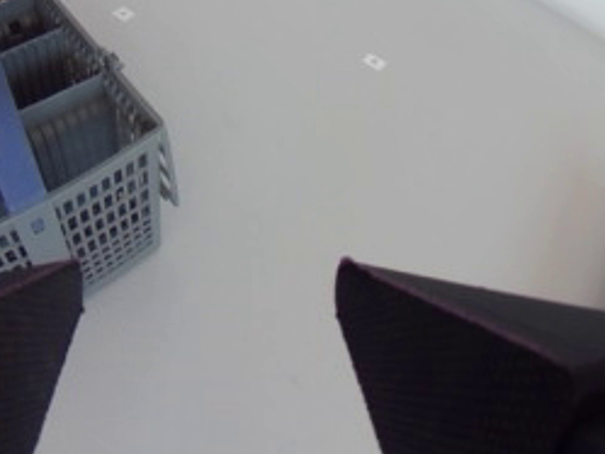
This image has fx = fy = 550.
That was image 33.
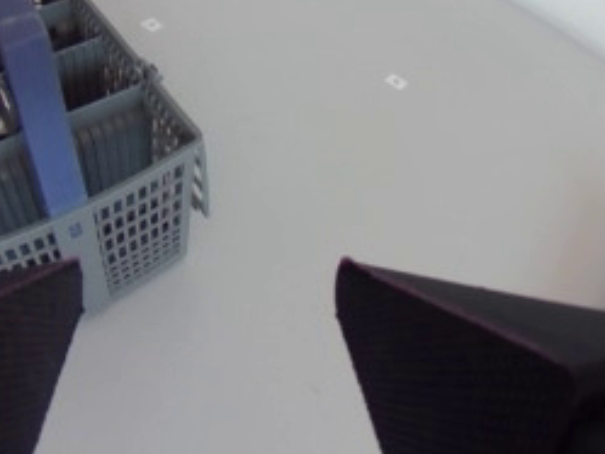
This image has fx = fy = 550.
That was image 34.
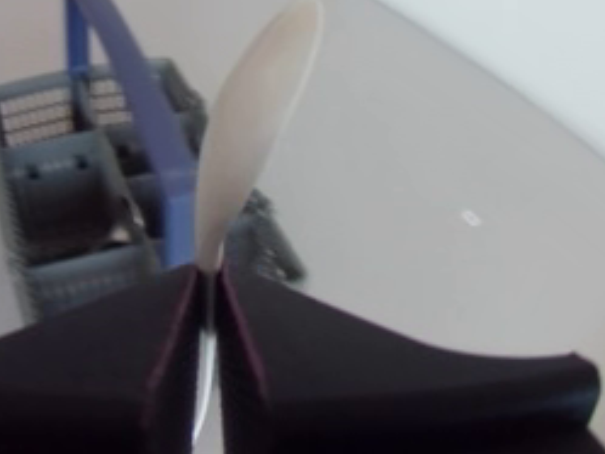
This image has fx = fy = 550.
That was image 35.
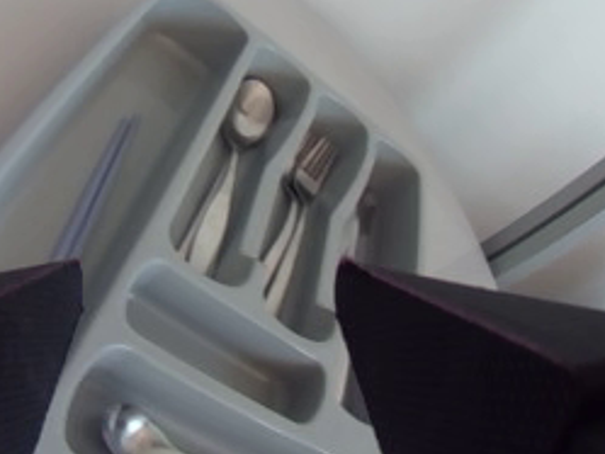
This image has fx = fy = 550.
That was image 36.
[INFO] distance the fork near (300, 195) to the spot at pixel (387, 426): 34.6 cm
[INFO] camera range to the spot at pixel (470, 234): 64.0 cm
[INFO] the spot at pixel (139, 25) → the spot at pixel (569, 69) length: 62.5 cm
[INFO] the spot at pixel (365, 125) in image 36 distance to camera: 46.8 cm
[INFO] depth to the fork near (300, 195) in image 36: 43.7 cm
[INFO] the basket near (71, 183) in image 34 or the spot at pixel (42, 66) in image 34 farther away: the basket near (71, 183) in image 34
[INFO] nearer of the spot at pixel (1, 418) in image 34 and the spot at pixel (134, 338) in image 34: the spot at pixel (1, 418) in image 34
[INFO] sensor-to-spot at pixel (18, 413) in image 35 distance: 4.1 cm
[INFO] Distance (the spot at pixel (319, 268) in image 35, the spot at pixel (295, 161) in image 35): 12.6 cm
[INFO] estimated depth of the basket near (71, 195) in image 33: 22.7 cm
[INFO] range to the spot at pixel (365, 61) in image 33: 47.7 cm
